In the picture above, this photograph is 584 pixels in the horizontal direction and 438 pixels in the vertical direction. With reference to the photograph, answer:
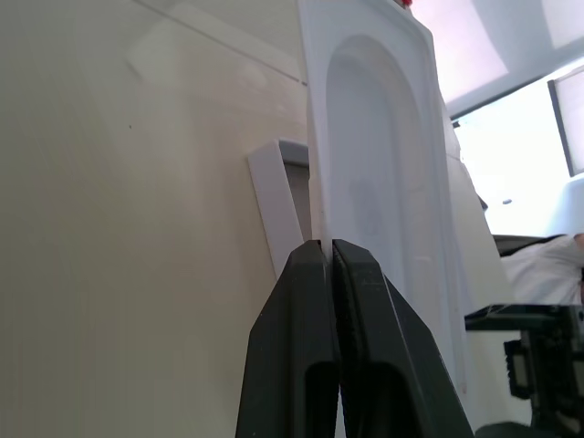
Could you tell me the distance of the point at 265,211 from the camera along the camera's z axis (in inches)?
7.17

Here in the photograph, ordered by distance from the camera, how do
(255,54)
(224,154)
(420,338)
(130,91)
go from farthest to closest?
(255,54) > (224,154) > (130,91) > (420,338)

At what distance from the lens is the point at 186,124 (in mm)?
163

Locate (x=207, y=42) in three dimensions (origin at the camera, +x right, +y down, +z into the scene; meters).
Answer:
(-0.046, -0.096, 0.192)

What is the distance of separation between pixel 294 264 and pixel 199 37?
6.32 inches

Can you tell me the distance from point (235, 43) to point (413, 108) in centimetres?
11.3

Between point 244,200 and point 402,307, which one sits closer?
point 402,307

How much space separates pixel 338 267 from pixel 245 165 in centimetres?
12.0

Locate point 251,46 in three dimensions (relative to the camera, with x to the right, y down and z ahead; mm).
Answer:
(-26, -110, 224)

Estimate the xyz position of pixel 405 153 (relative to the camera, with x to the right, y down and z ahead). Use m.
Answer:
(0.053, -0.032, 0.171)

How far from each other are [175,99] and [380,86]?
0.09 m

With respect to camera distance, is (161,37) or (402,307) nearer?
(402,307)

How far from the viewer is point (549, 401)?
209 millimetres

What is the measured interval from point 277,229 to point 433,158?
84mm

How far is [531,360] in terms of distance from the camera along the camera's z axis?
21.7 centimetres

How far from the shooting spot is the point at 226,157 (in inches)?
7.01

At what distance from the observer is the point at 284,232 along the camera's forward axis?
17.4 centimetres

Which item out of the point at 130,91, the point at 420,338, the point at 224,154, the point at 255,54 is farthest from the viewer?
the point at 255,54

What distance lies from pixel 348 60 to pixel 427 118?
0.183 ft

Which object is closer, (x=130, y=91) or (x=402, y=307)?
(x=402, y=307)

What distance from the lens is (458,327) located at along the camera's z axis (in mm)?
179

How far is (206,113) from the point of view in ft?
0.57

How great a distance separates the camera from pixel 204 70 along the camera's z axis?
183 mm
